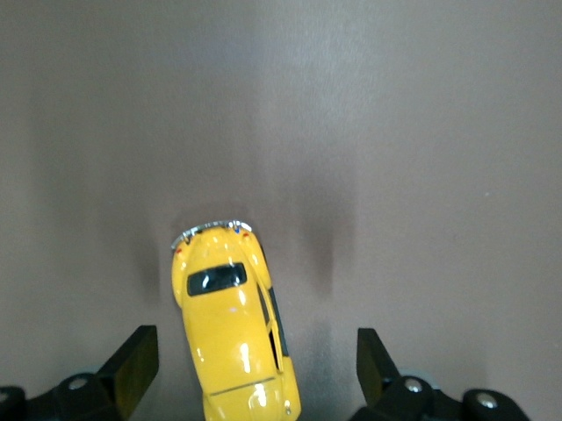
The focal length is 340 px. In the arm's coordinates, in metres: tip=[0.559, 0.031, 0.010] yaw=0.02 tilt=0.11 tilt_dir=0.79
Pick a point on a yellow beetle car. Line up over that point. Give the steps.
Yellow beetle car: at (233, 330)
Spot straight below the gripper: (260, 335)
Offset right in the picture ≈ -0.012 m
Offset up in the picture ≈ 0.008 m
Picture right, in the arm's axes = (cos(yaw), sin(yaw)) = (cos(0.02), sin(0.02)) = (1.000, 0.020)
Picture up, in the arm's axes = (-sin(yaw), cos(yaw)) = (-0.020, 1.000)
Move = offset right * picture right + offset up * picture up = -0.012 * (1.000, 0.020) + 0.008 * (-0.020, 1.000) = (-0.012, 0.008) m
New position = tip + move = (0.559, 0.031) + (-0.012, 0.008) = (0.547, 0.039) m
Distance to move = sqrt((-0.012)^2 + 0.008^2) = 0.014 m
Lined up before the move (within 0.02 m)? 0.014 < 0.02, so yes
